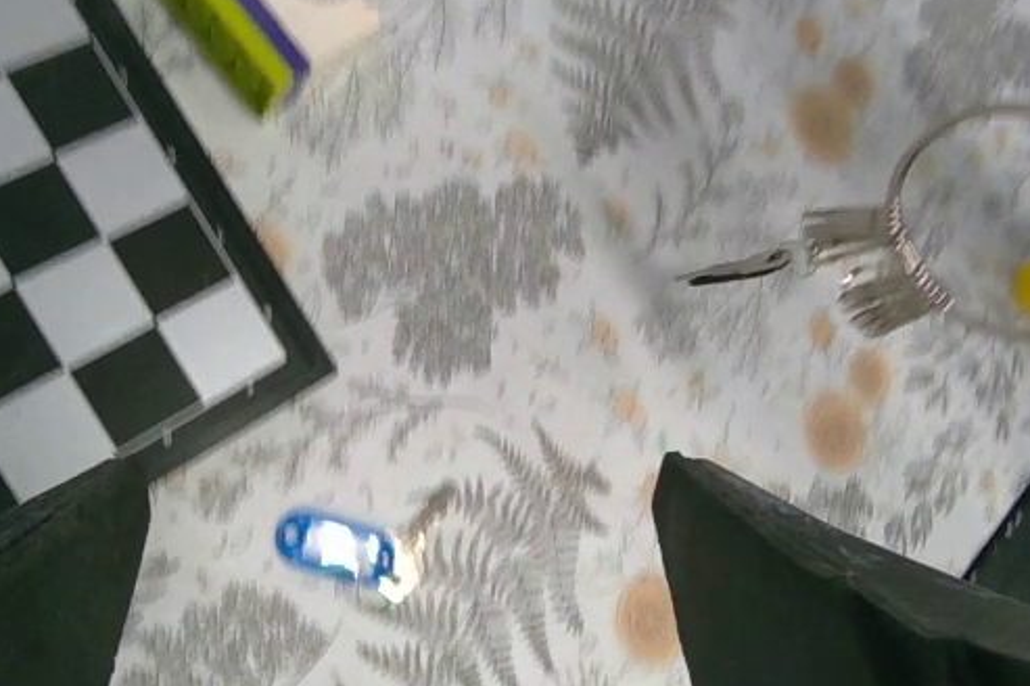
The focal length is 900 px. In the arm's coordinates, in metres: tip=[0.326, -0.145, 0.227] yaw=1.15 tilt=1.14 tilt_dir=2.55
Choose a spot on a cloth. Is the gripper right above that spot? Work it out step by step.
Cloth: pixel (690, 26)
Where the gripper would land: (217, 536)
Error right in the image ≈ 0.231 m
Error up in the image ≈ 0.271 m
Image right, in the arm's axes = (cos(yaw), sin(yaw)) = (cos(1.15), sin(1.15)) = (0.408, 0.913)
Image up, in the arm's axes = (-sin(yaw), cos(yaw)) = (-0.913, 0.408)
Move = error right * image right + error up * image up = 0.231 * (0.408, 0.913) + 0.271 * (-0.913, 0.408) = (-0.153, 0.321) m
New position = tip + move = (0.326, -0.145) + (-0.153, 0.321) = (0.173, 0.176) m
Distance to move = sqrt((-0.153)^2 + 0.321^2) = 0.356 m
Lined up (within 0.02 m)? 0.356 >= 0.02, so no
